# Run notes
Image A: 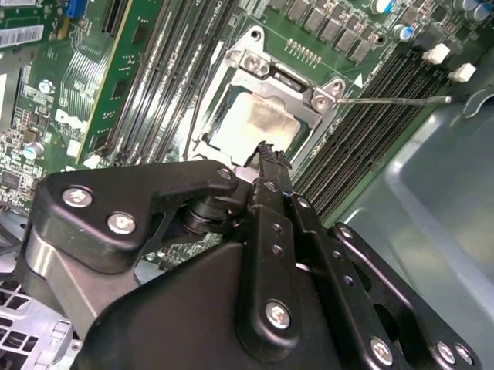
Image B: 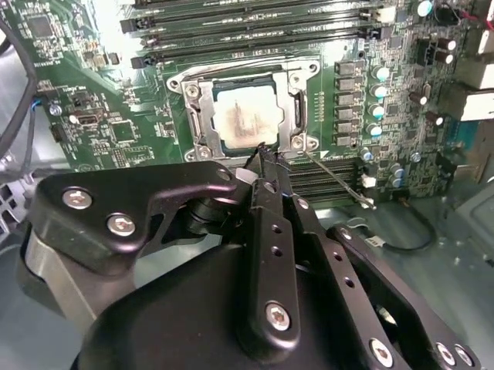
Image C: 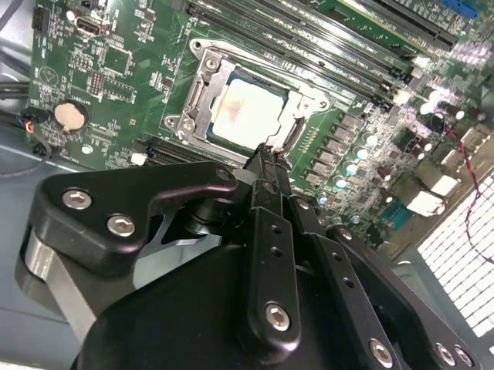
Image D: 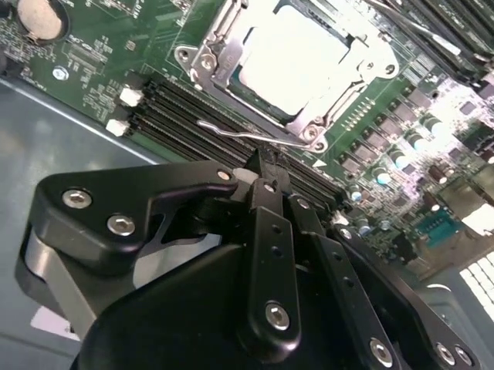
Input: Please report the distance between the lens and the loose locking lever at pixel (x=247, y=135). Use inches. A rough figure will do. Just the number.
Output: 7
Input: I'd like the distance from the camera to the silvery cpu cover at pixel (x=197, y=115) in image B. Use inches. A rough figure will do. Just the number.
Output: 8
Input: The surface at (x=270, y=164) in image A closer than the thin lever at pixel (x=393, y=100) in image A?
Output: Yes.
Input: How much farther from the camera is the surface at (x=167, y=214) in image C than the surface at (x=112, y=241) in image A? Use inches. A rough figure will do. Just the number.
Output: 1
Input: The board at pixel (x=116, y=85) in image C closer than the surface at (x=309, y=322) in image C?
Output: No.
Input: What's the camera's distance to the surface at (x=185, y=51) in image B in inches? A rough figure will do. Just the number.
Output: 8
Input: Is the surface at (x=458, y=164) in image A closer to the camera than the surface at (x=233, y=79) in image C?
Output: Yes.
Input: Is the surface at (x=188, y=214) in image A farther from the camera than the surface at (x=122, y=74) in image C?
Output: No.
